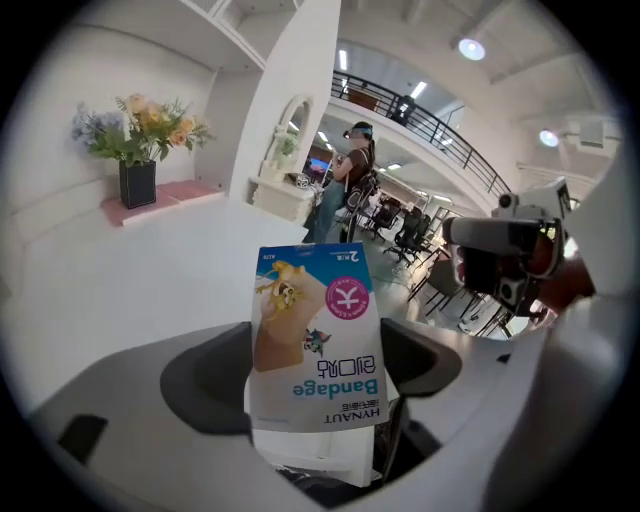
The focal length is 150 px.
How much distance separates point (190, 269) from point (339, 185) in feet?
4.499

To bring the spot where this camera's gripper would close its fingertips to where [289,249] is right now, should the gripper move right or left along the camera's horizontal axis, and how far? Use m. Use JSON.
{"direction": "left", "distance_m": 0.027}

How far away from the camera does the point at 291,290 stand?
0.284 feet

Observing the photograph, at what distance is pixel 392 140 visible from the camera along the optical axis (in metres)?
2.879

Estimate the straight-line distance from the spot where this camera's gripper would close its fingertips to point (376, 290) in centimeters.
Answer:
192.8

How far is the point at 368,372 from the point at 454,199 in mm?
6535

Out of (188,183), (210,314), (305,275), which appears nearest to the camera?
(305,275)

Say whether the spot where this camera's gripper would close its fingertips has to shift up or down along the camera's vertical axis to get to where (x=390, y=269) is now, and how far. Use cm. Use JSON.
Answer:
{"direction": "down", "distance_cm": 24.3}

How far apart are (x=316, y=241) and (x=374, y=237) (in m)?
2.460

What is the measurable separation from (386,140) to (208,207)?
4.175 meters

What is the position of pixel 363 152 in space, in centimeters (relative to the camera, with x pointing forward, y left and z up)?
(115.2, -40.2, 88.6)

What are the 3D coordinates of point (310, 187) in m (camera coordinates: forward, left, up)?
(1.407, 0.072, 0.644)

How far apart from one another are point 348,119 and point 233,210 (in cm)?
394.5

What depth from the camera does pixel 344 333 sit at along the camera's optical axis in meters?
0.074

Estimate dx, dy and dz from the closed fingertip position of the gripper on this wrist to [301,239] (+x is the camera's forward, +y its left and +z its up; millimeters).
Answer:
(393, 63, 99)

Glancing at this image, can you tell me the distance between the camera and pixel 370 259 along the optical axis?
2.540 metres

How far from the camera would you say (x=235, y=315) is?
214 mm

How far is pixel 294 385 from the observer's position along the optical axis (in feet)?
0.205

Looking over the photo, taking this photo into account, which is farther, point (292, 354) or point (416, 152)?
point (416, 152)

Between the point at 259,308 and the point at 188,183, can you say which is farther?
the point at 188,183

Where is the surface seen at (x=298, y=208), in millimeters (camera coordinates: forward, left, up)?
(1062, 140, 323)

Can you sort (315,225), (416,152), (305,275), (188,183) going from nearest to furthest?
1. (305,275)
2. (188,183)
3. (315,225)
4. (416,152)

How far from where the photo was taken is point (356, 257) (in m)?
0.096

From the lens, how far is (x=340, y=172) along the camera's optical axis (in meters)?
1.271

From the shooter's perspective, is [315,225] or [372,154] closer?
[372,154]

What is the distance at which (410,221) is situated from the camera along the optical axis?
2.655 m

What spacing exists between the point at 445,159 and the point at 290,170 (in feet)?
13.342
